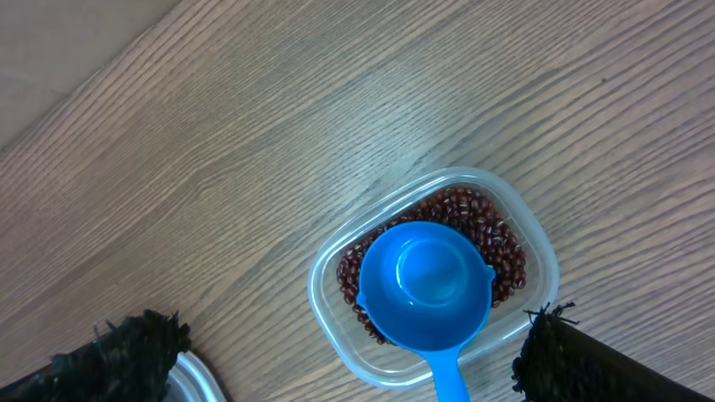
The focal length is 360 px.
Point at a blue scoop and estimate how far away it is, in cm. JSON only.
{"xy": [426, 273], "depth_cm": 27.2}
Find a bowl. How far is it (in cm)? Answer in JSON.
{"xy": [385, 364], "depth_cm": 26.0}
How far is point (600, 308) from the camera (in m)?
0.286
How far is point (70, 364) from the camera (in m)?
0.063
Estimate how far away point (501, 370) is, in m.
0.302
